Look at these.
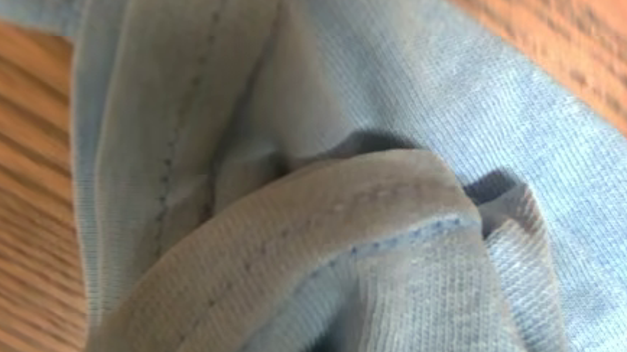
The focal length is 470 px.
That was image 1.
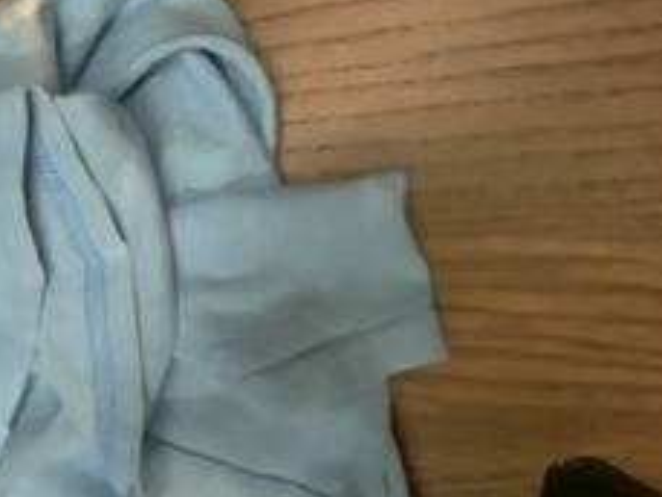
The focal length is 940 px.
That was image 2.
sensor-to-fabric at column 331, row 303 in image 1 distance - 3 inches
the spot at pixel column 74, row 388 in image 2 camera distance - 11 inches
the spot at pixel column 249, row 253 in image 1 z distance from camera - 3 inches
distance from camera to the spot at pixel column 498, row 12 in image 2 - 12 inches
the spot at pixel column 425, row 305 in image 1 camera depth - 3 inches
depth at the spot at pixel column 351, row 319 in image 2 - 12 inches
